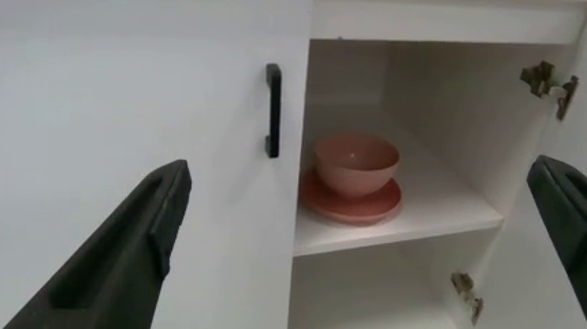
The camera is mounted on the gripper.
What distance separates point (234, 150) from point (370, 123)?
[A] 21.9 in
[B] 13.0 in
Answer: A
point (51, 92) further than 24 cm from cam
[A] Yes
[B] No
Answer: A
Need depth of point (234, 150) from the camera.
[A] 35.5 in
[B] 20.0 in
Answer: B
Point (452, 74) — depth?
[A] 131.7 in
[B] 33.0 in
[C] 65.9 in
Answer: B
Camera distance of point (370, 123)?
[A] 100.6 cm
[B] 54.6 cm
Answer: A
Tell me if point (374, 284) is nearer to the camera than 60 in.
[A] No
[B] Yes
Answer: B
